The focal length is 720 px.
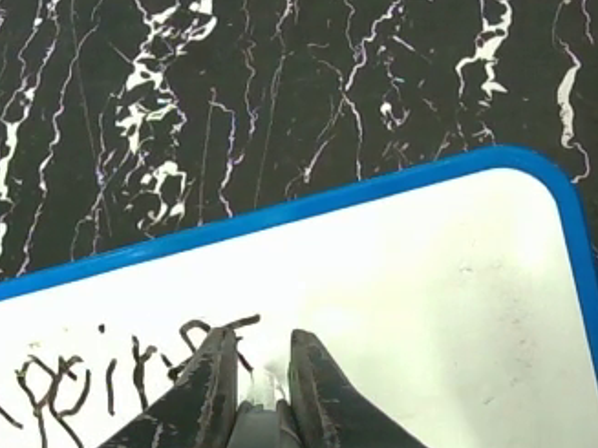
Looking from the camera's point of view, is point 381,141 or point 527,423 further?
point 381,141

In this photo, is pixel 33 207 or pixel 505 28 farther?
pixel 33 207

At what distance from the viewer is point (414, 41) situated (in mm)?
417

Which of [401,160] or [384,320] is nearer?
[384,320]

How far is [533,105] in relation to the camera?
373 mm

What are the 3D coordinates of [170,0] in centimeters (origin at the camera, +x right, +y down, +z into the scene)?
(-8.9, -15.4, 50.1)

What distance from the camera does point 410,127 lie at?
391 millimetres

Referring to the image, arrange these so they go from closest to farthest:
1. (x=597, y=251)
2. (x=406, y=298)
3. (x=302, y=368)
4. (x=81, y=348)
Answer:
(x=302, y=368)
(x=406, y=298)
(x=81, y=348)
(x=597, y=251)

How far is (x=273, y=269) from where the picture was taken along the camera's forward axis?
209 mm

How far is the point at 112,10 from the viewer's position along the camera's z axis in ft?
1.695

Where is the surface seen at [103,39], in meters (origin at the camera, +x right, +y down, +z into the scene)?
(-0.138, -0.129, 0.505)

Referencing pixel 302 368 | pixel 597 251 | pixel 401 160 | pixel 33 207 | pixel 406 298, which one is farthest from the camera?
pixel 33 207

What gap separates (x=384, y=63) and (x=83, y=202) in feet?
0.659

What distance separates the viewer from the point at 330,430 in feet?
0.301

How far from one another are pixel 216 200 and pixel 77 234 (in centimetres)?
9.2

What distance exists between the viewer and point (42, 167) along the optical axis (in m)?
0.468

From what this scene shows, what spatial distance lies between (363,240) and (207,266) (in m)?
0.047

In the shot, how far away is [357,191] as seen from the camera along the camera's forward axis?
20.1cm

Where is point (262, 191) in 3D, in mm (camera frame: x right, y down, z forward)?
(-21, -18, 403)

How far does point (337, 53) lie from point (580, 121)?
5.71 inches

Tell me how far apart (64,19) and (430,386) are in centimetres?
43.3

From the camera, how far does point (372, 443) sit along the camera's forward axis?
0.088 metres

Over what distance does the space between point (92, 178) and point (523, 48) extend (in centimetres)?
26.5
